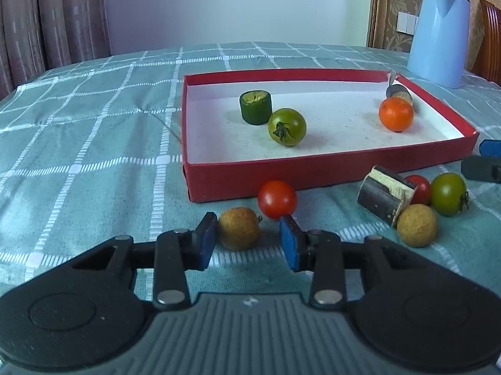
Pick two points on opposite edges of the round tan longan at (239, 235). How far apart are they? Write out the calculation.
Physical span ~ 2.6 cm
Opposite edges: (239, 207), (239, 251)
Apparent span = 251 - 207 = 44 px
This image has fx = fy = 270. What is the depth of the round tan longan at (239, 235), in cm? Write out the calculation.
Depth = focal length * physical span / apparent span = 270 * 2.6 / 44 = 16.0 cm
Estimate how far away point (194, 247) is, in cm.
9.9
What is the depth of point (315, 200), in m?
0.191
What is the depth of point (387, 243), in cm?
8.7
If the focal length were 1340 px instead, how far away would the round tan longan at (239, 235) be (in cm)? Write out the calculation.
Depth = focal length * physical span / apparent span = 1340 * 2.6 / 44 = 79.2 cm
